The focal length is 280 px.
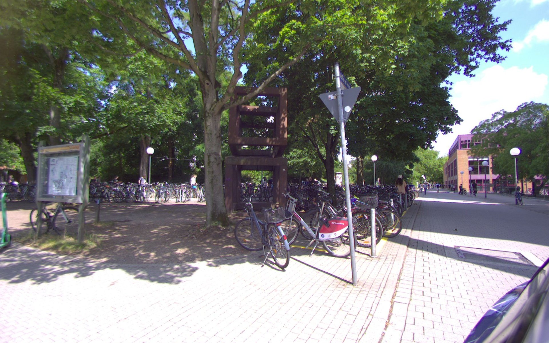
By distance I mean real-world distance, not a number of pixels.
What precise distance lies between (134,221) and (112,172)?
30.3 meters

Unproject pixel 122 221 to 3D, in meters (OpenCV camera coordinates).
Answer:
(-5.11, 1.76, 9.77)

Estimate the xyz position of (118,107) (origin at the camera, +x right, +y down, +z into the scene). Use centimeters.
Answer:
(-636, -242, 1184)

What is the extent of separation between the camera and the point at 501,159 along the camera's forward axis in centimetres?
4043

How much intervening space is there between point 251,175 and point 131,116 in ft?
83.6

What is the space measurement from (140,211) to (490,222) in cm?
1350

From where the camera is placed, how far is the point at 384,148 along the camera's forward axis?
14894 millimetres

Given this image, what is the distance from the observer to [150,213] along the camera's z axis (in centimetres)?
1177

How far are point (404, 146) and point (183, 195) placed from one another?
13.1 meters

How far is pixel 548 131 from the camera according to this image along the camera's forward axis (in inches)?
807

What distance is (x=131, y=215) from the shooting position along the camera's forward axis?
1128 centimetres

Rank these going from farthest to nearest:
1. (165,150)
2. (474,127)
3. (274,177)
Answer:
(474,127), (274,177), (165,150)

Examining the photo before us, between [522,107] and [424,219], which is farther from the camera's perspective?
[522,107]

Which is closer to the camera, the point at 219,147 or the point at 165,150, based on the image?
the point at 219,147

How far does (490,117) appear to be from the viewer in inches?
1943

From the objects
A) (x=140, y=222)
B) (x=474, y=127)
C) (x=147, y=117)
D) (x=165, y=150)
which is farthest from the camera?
(x=474, y=127)

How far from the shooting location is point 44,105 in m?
10.3

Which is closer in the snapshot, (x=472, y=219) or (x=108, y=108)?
(x=472, y=219)

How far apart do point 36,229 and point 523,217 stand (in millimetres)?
17276

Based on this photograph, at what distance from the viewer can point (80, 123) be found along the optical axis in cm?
1304

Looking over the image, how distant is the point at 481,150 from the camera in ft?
159

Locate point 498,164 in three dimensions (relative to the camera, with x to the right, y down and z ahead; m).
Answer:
(32.99, -0.49, 41.07)

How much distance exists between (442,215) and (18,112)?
684 inches
